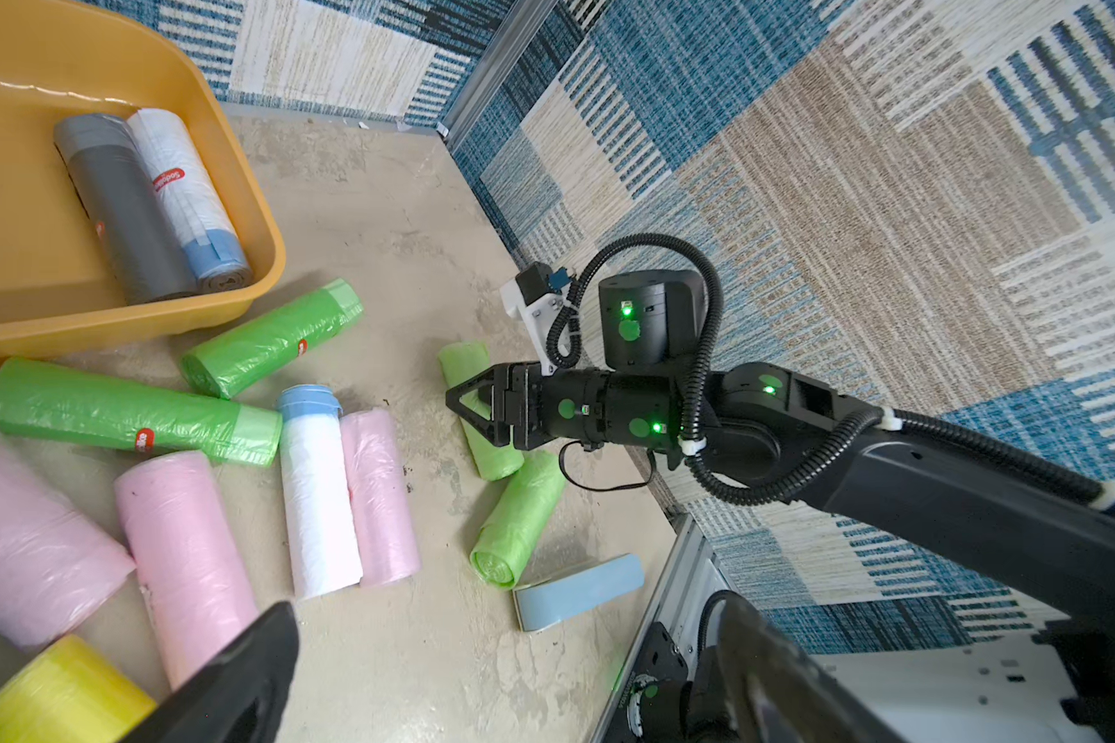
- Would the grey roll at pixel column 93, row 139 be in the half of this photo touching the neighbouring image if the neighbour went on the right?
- no
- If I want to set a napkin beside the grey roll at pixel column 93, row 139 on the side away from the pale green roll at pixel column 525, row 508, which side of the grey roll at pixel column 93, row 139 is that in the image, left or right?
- left
